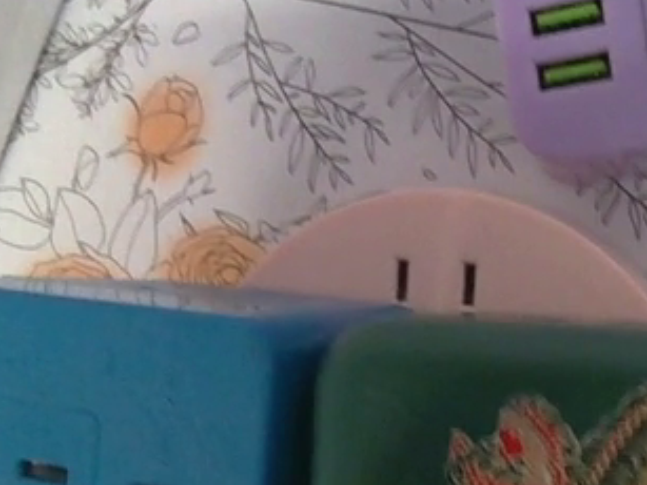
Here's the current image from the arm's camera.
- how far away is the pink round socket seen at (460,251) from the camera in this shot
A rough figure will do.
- 16 cm
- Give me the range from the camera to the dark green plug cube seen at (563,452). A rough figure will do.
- 9 cm
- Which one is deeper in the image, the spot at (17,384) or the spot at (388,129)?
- the spot at (388,129)
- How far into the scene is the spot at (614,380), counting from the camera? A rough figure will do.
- 9 cm
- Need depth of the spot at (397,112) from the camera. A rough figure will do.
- 20 cm
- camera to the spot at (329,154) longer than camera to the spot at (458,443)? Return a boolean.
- true
